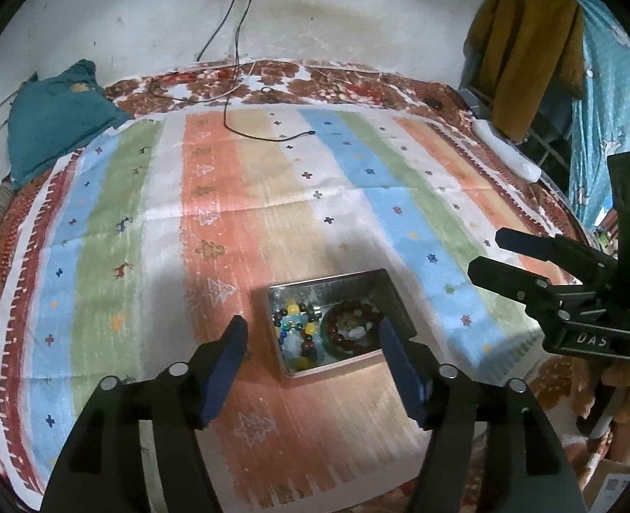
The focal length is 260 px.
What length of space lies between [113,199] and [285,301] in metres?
0.372

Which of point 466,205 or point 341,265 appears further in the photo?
point 466,205

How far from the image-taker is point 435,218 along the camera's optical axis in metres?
0.476

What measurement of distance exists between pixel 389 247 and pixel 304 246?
137 mm

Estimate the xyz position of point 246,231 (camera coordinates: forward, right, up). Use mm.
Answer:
(366, -101, 36)

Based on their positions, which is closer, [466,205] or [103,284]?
[103,284]

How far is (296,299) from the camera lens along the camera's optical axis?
11.19 inches

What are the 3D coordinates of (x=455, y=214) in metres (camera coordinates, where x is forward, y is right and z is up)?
(0.502, 0.309, 0.093)

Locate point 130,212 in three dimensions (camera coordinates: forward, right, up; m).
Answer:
(0.338, -0.303, 0.073)

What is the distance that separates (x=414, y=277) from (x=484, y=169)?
2.192 ft

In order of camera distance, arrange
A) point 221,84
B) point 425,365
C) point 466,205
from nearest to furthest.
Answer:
point 425,365
point 466,205
point 221,84

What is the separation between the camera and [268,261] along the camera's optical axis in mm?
342

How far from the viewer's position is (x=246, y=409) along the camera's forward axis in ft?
0.725

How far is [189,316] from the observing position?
0.266 m

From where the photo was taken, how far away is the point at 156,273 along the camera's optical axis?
0.292 meters

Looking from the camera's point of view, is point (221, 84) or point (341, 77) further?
point (341, 77)

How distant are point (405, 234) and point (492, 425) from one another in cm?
39.8

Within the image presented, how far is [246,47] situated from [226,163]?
0.688 m

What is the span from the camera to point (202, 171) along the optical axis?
1.412 feet

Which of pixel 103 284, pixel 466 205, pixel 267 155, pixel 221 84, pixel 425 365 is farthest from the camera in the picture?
pixel 221 84

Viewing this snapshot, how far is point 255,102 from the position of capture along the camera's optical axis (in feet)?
2.171

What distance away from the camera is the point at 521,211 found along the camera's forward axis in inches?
23.87

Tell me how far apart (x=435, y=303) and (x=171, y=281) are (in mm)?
365
